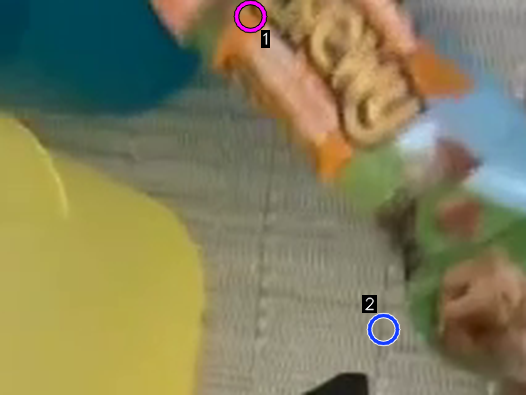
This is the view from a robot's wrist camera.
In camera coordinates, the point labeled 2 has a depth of 14.0 centimeters.
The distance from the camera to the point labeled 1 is 13.2 centimeters.
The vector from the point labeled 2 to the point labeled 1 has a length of 5.7 centimeters.
